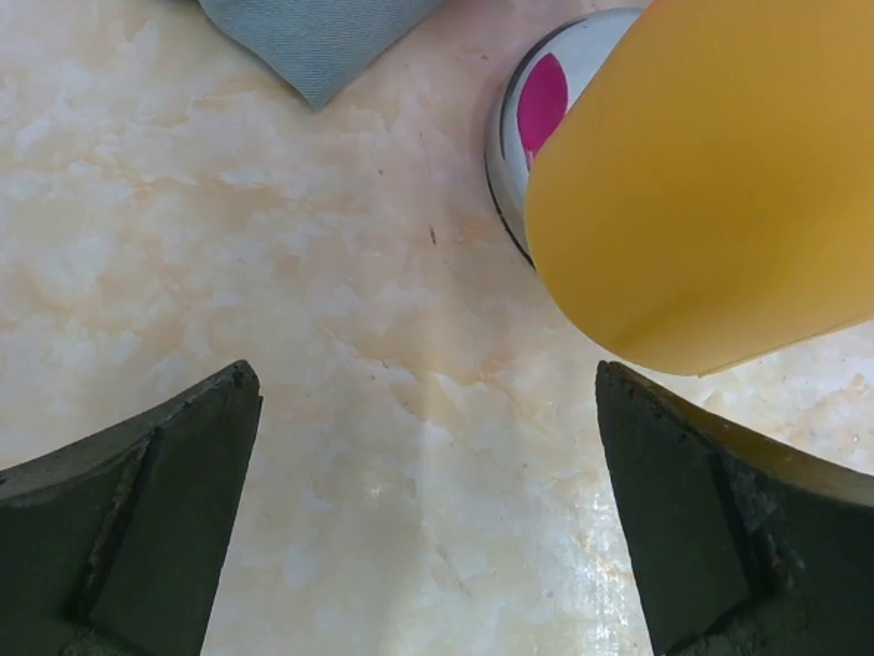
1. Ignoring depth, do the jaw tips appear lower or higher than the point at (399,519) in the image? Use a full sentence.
In the image, the jaw tips appear higher than the point at (399,519).
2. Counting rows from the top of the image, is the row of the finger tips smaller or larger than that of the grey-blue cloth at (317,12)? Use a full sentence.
The row number is larger for the finger tips.
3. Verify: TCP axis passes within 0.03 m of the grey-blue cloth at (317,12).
no
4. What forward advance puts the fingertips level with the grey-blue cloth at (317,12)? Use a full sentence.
In the pointing direction, the distance still to close between the jaws and the grey-blue cloth at (317,12) is 14.7 cm.
